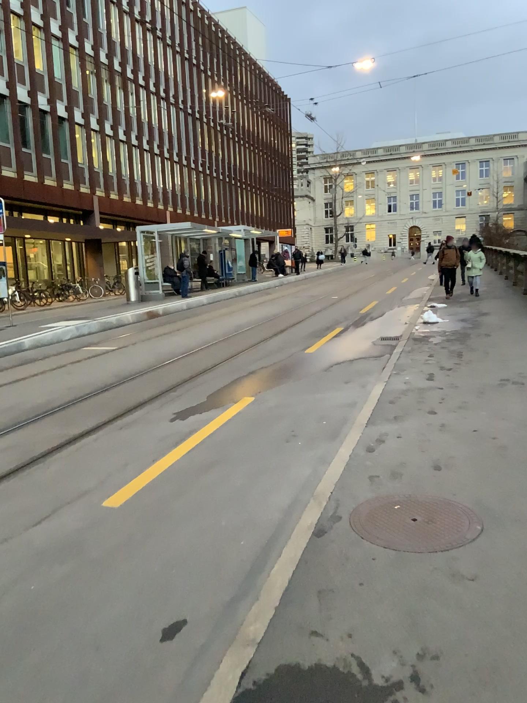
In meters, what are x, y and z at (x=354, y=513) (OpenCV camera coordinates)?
(0.55, 1.02, 3.53)

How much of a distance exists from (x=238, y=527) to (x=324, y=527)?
570mm

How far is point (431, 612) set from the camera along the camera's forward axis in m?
2.52

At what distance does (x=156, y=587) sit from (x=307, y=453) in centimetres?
205

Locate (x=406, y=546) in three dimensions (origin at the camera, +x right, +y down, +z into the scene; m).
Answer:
(0.76, 1.07, 3.09)

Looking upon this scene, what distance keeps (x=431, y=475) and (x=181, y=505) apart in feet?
5.68

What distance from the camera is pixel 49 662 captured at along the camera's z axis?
8.25ft

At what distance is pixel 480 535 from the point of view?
10.3 feet

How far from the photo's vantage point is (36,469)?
483 centimetres

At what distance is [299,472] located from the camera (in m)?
4.45

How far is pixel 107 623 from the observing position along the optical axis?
277 centimetres

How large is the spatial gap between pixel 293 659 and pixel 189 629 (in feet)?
1.92

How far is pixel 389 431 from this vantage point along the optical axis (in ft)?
16.3

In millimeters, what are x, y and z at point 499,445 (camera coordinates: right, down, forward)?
(1778, 758, 4383)

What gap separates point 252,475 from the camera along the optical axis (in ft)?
14.8

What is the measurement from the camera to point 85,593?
3031 mm
